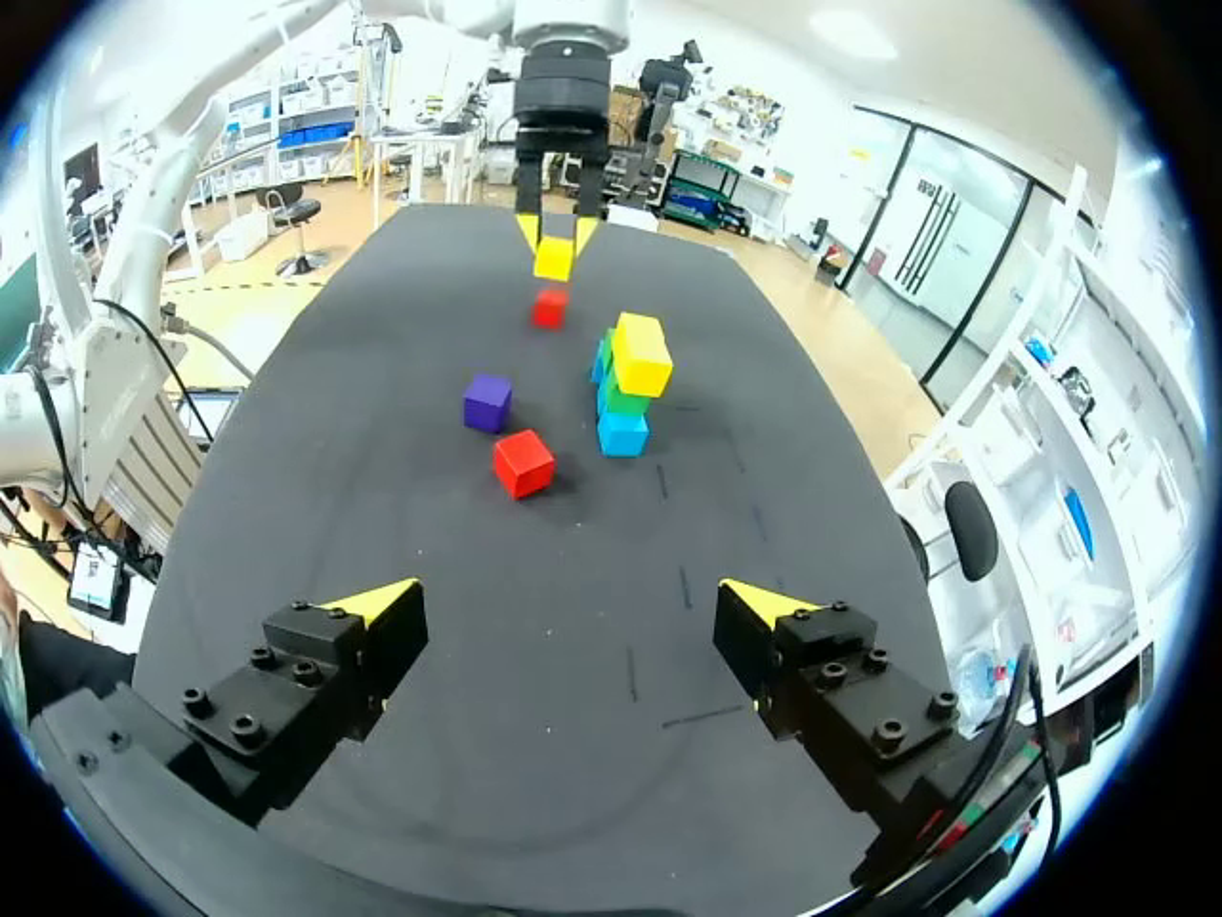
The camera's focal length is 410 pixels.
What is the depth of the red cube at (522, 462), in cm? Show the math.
Real span ≈ 4.1 cm
Edges: (509, 435), (537, 490)
Span in pixels = √((537 − 509)² + (490 − 435)²) = 62 px
Depth = focal length × real span / span in pixels = 410 × 4.1 / 62 = 27.1 cm
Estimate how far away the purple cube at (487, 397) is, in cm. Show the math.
Real span ≈ 4.1 cm
Edges: (483, 430), (490, 376)
Span in pixels = √((490 − 483)² + (430 − 376)²) = 54 px
Depth = focal length × real span / span in pixels = 410 × 4.1 / 54 = 31.1 cm
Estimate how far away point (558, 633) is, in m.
0.22
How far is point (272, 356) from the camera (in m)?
0.31
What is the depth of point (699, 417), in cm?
37.6
